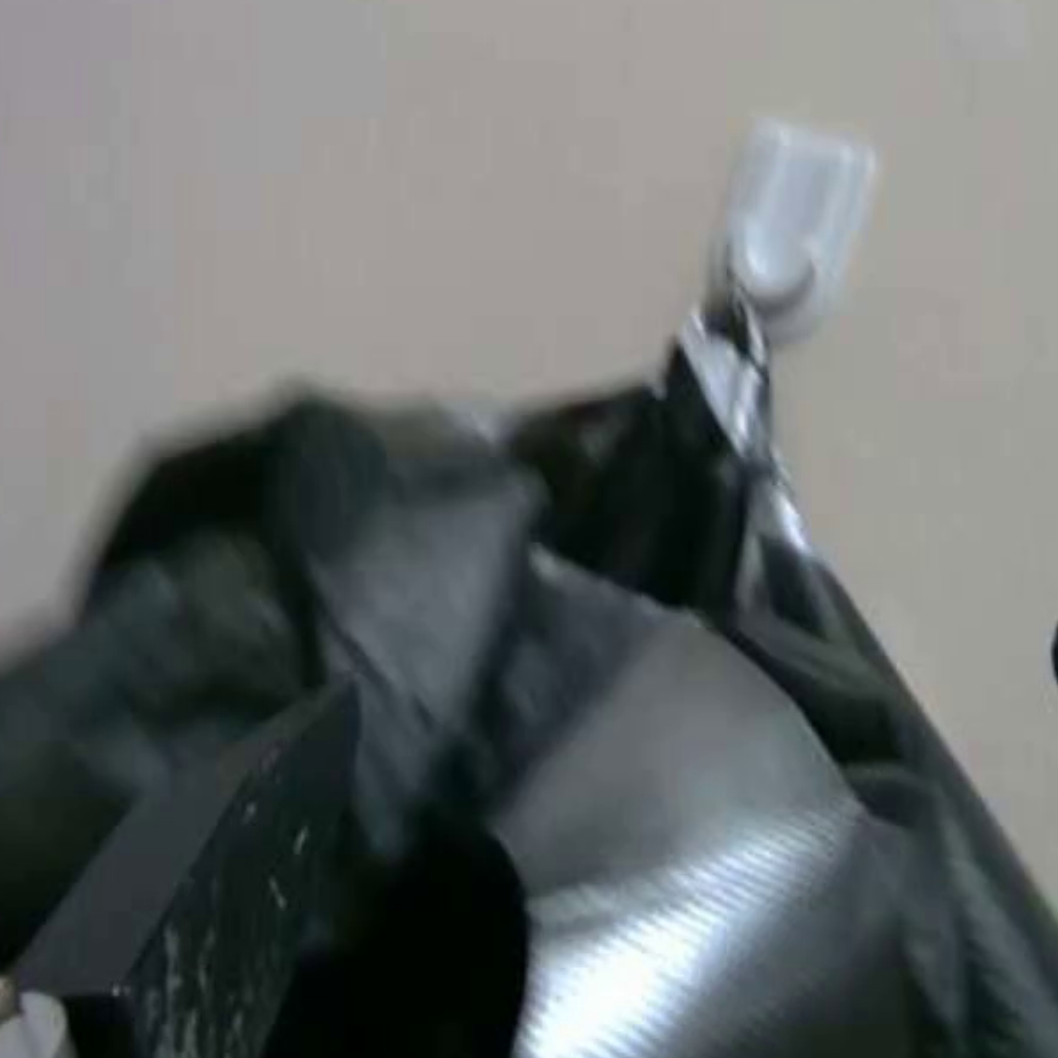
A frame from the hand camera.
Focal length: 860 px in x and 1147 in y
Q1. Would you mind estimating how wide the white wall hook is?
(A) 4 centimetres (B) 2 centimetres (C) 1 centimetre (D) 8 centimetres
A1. (A)

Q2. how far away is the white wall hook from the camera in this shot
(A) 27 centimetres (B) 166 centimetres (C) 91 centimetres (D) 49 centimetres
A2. (A)

